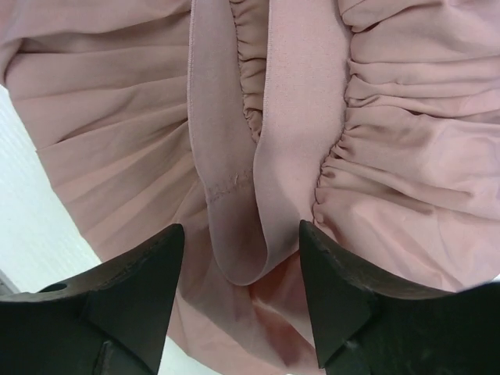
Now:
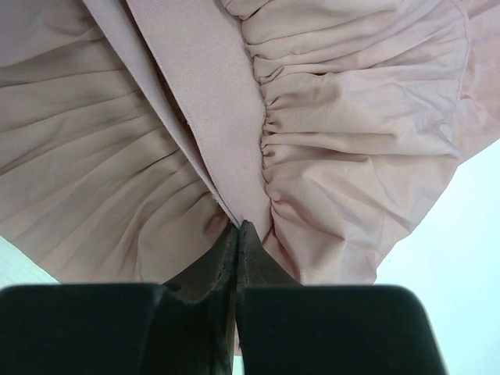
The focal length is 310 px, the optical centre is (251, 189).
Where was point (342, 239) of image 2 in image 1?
hidden
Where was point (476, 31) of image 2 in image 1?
out of view
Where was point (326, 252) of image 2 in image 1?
hidden
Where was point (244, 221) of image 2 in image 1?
moved
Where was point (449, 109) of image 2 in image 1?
out of view
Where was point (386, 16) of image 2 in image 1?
out of view
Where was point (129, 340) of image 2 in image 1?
on the gripper
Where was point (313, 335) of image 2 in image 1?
on the gripper
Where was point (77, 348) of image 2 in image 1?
on the gripper
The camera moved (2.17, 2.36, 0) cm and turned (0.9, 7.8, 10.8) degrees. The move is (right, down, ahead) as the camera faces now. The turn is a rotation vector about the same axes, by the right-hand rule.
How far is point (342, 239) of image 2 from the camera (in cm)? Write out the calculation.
Match in image 1: hidden, so can't triangulate
Estimated depth ~ 15.0 cm
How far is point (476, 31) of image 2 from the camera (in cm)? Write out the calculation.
Match in image 1: out of view, so can't triangulate
Estimated depth ~ 20.0 cm
